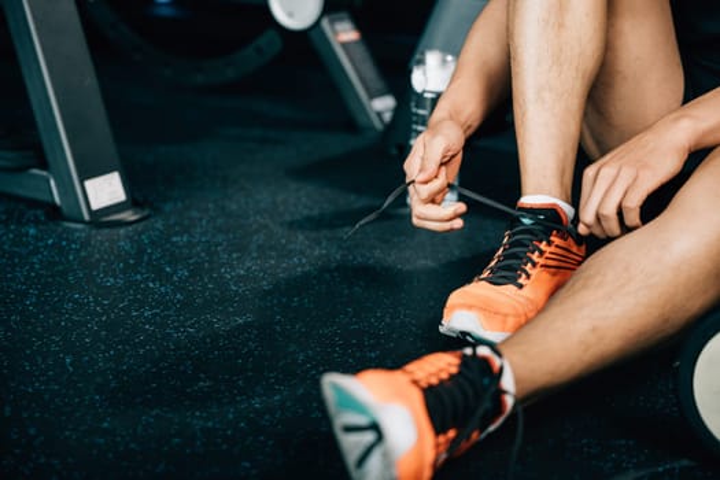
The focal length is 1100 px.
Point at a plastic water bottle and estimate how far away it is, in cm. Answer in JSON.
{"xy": [428, 92], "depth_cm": 186.8}
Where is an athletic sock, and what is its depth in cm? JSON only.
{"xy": [549, 200], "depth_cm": 143.0}
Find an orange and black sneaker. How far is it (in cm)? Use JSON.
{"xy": [517, 276], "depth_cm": 138.9}
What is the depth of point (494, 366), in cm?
118.9
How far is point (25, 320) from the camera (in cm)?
152.5
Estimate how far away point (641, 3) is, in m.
1.46
